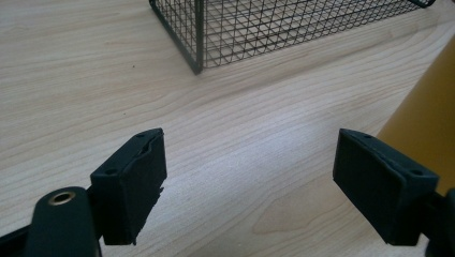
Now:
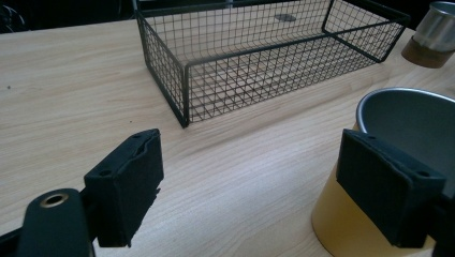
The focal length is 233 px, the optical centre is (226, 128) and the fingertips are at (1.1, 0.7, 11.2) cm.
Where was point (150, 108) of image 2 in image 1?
[156, 52]
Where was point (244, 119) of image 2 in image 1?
[267, 66]
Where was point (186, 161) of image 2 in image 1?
[200, 110]
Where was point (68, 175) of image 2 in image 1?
[61, 123]
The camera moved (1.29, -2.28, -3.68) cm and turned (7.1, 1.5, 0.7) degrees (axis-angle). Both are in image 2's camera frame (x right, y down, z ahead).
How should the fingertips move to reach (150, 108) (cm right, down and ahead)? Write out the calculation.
Match in image 1: (156, 52)
Lens distortion: small
Corrected for the turn = (156, 52) rotated by (-7.1, -1.5, -0.7) degrees = (151, 83)
Shift in y = 83 - 108 = -25 px
Pixels from centre = 83 - 128 = -45 px
Depth = (focal length · move down - pixels from centre · move ahead) / shift = (233 · (-2.28) - (-45) · (-3.68)) / (-25) = (-531.24 - 165.6) / (-25) = -696.84 / (-25) = 27.9 cm
Right of the camera = (x - centre x) · depth / focal length = (150 - 226) · 27.9 / 233 = -9.1 cm
Down from the camera = (y - centre y) · depth / focal length = (108 - 128) · 27.9 / 233 = -2.4 cm
Offset = (right, down, depth) - fingertips = (-9.1, -2.4, 27.9) - (1.1, 0.7, 11.2) = (-10.2, -3.1, 16.7) cm
Between the fingers? no
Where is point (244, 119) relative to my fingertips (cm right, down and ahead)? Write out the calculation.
Match in image 1: (267, 66)
Lens distortion: small
Corrected for the turn = (267, 66) rotated by (-7.1, -1.5, -0.7) degrees = (259, 96)
Shift in y = 96 - 119 = -23 px
Pixels from centre = 96 - 128 = -32 px
Depth = (focal length · move down - pixels from centre · move ahead) / shift = (233 · (-2.28) - (-32) · (-3.68)) / (-23) = (-531.24 - 117.76) / (-23) = -649 / (-23) = 28.2 cm
Right of the camera = (x - centre x) · depth / focal length = (244 - 226) · 28.2 / 233 = 2.2 cm
Down from the camera = (y - centre y) · depth / focal length = (119 - 128) · 28.2 / 233 = -1.1 cm
Offset = (right, down, depth) - fingertips = (2.2, -1.1, 28.2) - (1.1, 0.7, 11.2) = (1.1, -1.8, 17.0) cm
Between the fingers? no
